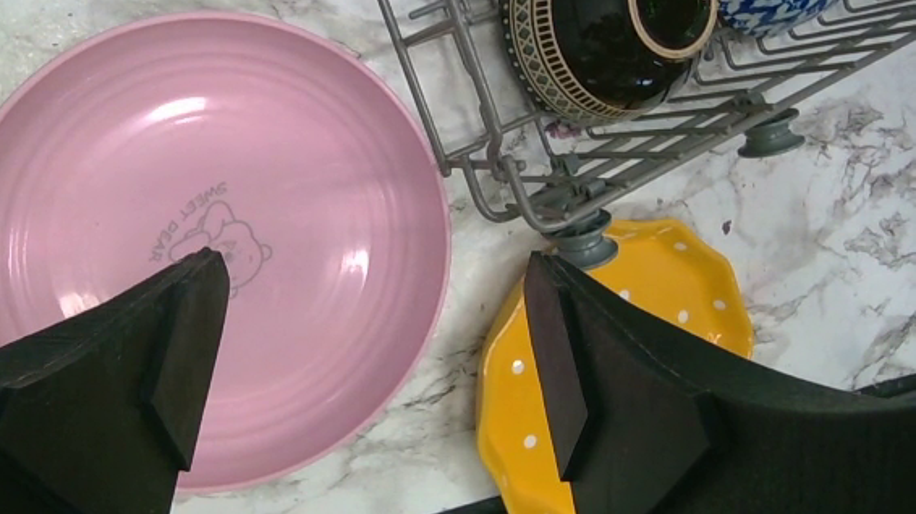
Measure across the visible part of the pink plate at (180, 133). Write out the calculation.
True size ≈ 19.7 cm
Opposite edges: (4, 106), (413, 364)
Size in pixels = √((413 − 4)² + (364 − 106)²) = 484 px
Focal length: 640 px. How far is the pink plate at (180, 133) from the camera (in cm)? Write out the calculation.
Distance from the camera = focal length × true size ÷ size in pixels = 640 × 19.7 ÷ 484 = 26.0 cm
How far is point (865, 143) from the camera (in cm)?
45.9
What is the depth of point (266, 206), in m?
0.287
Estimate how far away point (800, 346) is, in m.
0.451
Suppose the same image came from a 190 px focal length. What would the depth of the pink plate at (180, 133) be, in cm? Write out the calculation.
Distance from the camera = focal length × true size ÷ size in pixels = 190 × 19.7 ÷ 484 = 7.7 cm
